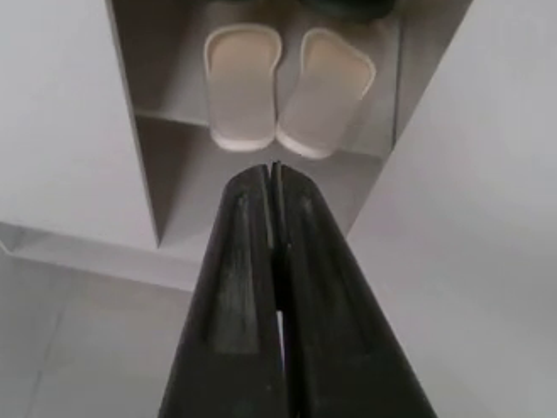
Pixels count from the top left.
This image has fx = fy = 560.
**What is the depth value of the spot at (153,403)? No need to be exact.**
Around 84 centimetres

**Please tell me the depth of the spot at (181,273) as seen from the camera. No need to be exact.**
Around 90 centimetres

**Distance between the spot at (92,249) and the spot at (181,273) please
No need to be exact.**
Around 15 centimetres

